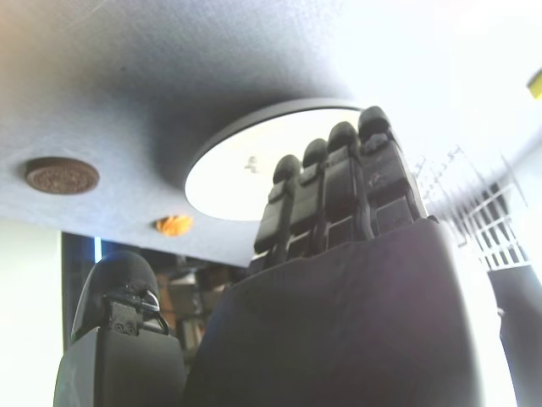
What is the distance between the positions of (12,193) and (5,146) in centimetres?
6.1

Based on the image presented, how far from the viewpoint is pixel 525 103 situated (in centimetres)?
30.2

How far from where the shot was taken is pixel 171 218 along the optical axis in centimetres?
34.2

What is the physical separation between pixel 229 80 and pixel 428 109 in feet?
0.622

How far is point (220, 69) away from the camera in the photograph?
166mm

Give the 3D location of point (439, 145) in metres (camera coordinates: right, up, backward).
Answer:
(0.185, 0.088, -0.344)

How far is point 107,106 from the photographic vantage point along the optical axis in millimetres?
166

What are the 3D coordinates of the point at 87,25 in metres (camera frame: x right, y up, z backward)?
(-0.091, 0.086, -0.122)

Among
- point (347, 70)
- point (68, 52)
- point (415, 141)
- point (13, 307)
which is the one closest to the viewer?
point (68, 52)

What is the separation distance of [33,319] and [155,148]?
0.442 metres

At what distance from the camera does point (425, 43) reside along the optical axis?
189mm

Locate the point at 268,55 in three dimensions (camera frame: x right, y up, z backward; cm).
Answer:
(-1.3, 9.6, -16.6)

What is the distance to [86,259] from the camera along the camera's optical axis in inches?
21.25

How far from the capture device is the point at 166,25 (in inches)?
5.28

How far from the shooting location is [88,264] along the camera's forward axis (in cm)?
53.9

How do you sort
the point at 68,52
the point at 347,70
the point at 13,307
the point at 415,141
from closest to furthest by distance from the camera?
the point at 68,52, the point at 347,70, the point at 415,141, the point at 13,307

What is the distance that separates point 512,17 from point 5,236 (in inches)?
27.97

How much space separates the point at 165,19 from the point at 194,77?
1.45 inches

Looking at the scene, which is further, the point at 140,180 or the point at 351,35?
the point at 140,180

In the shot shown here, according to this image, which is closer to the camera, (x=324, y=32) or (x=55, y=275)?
(x=324, y=32)

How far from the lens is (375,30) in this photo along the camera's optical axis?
17.0 centimetres

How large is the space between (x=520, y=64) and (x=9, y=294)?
72.3 centimetres

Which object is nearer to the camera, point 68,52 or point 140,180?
point 68,52
